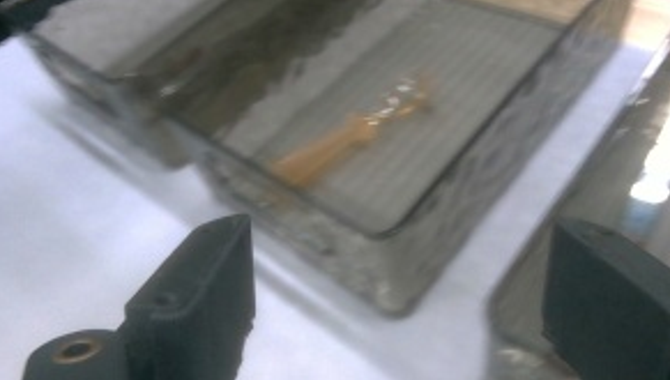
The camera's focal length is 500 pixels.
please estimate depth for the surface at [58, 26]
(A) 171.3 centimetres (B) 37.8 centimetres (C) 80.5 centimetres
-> (B) 37.8 centimetres
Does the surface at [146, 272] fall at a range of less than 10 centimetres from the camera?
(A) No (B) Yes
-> (A) No
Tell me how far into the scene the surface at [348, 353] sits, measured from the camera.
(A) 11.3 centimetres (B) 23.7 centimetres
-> (B) 23.7 centimetres
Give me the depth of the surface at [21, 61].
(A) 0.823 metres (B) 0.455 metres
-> (B) 0.455 metres
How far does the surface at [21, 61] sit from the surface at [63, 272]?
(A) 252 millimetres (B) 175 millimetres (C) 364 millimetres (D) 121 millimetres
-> (A) 252 millimetres
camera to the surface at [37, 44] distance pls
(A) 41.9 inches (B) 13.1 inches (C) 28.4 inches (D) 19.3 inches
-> (B) 13.1 inches
